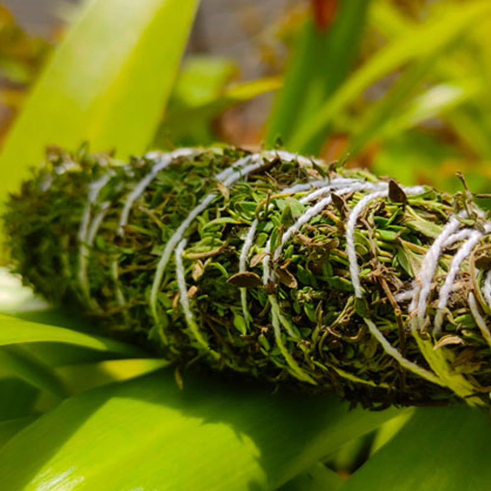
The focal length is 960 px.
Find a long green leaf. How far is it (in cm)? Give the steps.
Position in the image: (206, 111)
Opposite edges: (155, 142), (278, 77)
Apparent size = sqrt((278 - 155)**2 + (142 - 77)**2) = 139 px
True size ~ 4.9 cm
Depth = focal length * true size / apparent size = 960 * 4.9 / 139 = 33.8 cm
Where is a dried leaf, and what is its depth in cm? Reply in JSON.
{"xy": [245, 280], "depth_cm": 19.6}
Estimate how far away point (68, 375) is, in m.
0.240
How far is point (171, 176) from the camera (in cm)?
23.1
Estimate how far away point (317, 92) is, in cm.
35.6
